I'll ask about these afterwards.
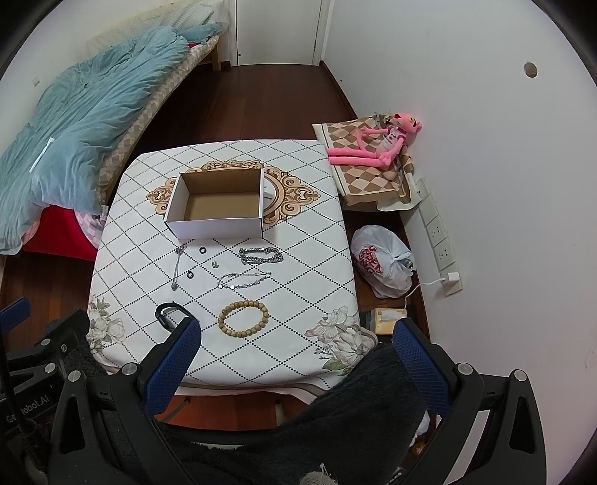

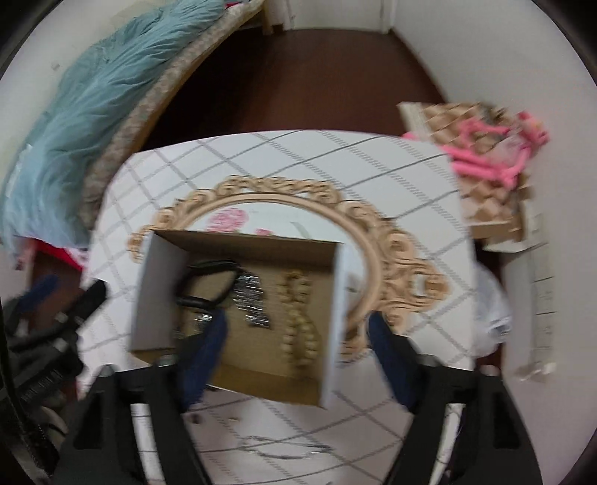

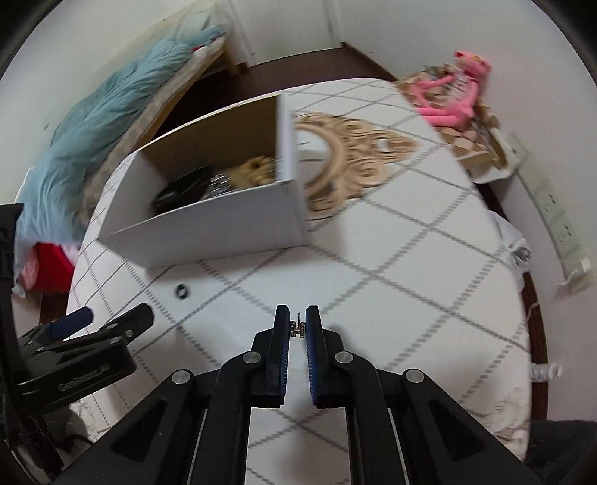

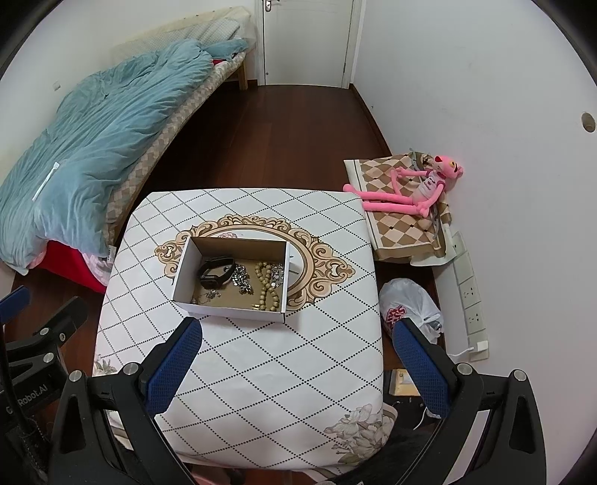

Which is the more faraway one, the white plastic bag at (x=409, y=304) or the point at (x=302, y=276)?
Probably the white plastic bag at (x=409, y=304).
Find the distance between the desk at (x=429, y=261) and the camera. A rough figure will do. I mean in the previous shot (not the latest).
Roughly 15 centimeters.
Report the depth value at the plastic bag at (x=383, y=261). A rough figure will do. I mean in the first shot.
Approximately 74 centimeters.
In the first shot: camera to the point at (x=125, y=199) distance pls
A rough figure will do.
Roughly 46 centimeters.
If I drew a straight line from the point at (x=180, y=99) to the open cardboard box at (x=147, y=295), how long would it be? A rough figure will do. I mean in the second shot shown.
roughly 147 centimeters
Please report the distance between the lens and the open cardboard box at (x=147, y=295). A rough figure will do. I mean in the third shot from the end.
It's about 18 centimeters away.
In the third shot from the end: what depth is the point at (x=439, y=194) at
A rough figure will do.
24 centimeters from the camera.
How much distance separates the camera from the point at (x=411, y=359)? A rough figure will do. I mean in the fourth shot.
The camera is 9 centimeters from the point at (x=411, y=359).
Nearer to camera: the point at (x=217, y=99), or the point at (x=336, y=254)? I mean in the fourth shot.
The point at (x=336, y=254) is closer.
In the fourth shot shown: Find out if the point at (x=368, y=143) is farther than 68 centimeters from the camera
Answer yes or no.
yes
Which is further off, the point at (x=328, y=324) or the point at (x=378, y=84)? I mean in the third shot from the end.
I'd go with the point at (x=378, y=84).
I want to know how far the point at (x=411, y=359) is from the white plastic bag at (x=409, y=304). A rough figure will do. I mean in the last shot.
Roughly 71 centimeters.
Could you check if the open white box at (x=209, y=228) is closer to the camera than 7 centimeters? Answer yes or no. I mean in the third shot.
no
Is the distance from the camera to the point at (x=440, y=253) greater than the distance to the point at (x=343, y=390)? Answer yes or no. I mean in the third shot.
yes
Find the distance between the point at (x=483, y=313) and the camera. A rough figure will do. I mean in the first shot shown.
Estimated at 49 centimeters.
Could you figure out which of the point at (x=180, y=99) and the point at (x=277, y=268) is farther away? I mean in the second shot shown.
Looks like the point at (x=180, y=99).
